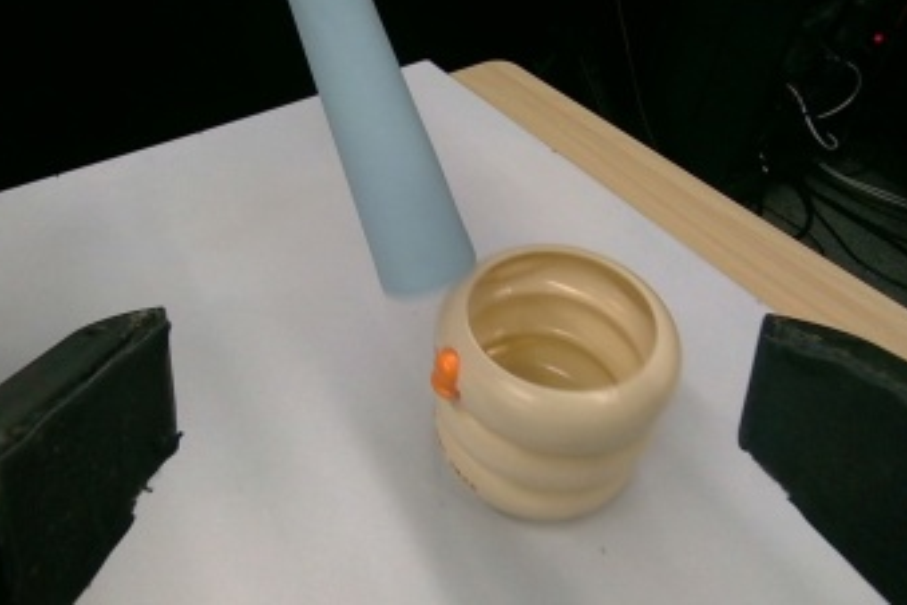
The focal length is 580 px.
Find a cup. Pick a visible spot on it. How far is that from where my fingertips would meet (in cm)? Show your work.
Where the fingertips would meet: at (444, 317), depth ~ 11.2 cm
Cup: at (557, 349), depth ~ 27.8 cm
Ahead = object depth - fingertip depth = 27.8 - 11.2 = 16.6 cm
Right of the fingertips ~ 6.7 cm
Down from the fingertips ~ 2.5 cm
Straight-line distance = sqrt(ahead**2 + right**2 + down**2) = sqrt(16.6**2 + 6.7**2 + 2.5**2) = 18.1 cm
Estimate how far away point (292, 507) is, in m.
0.292
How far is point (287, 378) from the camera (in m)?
0.346
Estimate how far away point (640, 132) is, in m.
1.453
